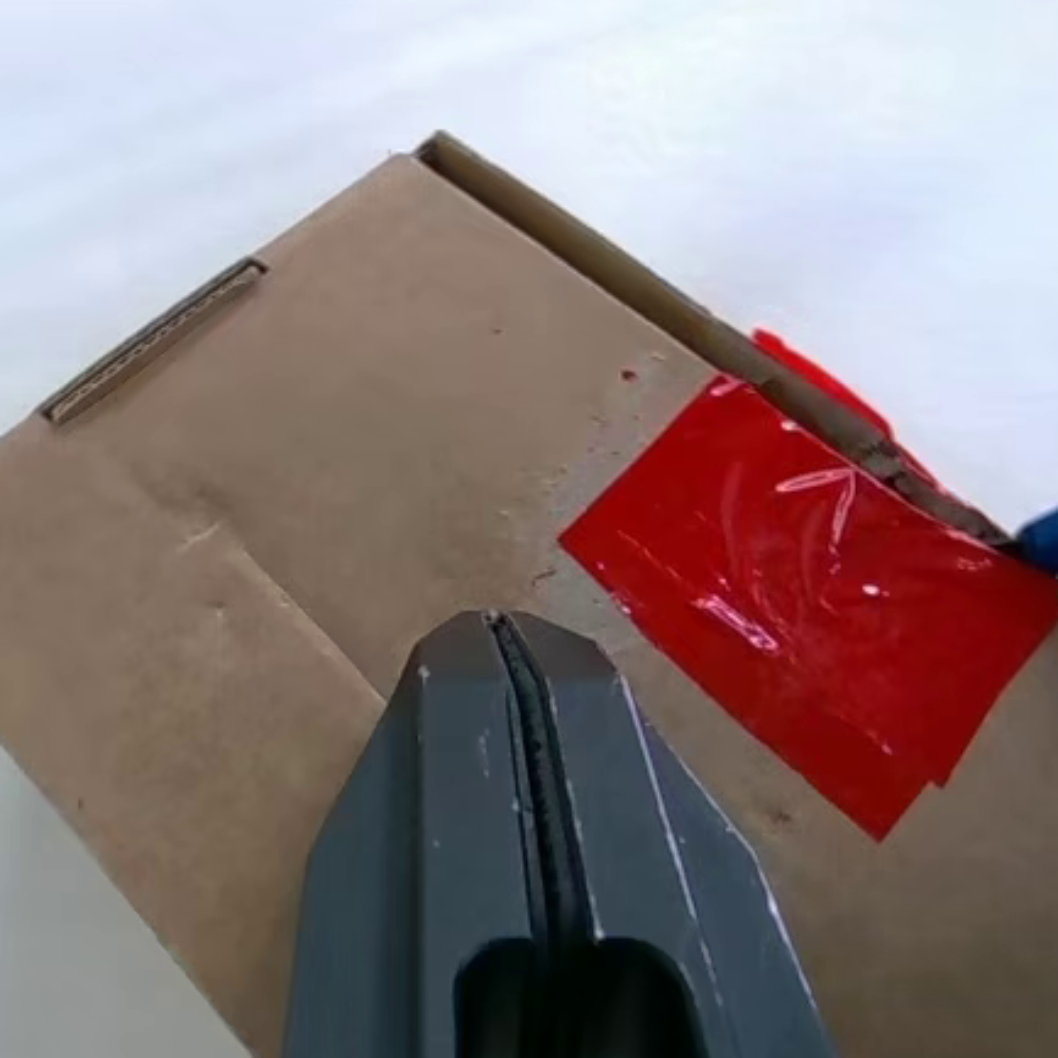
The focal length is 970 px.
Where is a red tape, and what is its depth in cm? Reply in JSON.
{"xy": [809, 594], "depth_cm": 10.9}
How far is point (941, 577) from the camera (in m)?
0.11
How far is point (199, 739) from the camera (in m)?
0.10
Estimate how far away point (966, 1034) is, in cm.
9.0
